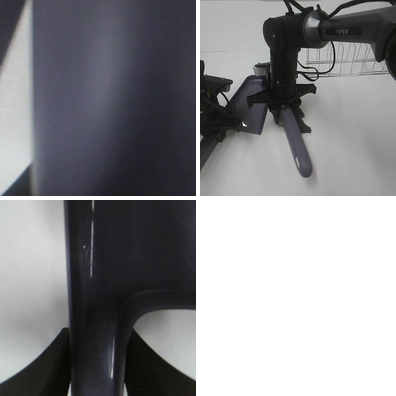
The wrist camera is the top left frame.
The real-world distance between pixel (6,154) and pixel (118,156) is approximately 87 millimetres.
Of pixel (118,156) and pixel (4,151), the camera is closer to pixel (118,156).
Relative to the camera, pixel (18,107) sits at a depth of 135 millimetres.
The distance of pixel (129,158) from pixel (9,106) is about 77 millimetres.
Of pixel (129,158) and pixel (9,106), the lower depth value goes to pixel (129,158).
Pixel (20,14) is at a depth of 118 millimetres.
As the crow flies, pixel (4,151) to pixel (18,107) is 22 millimetres.
The z-distance from the camera to pixel (6,154) is 145 millimetres.
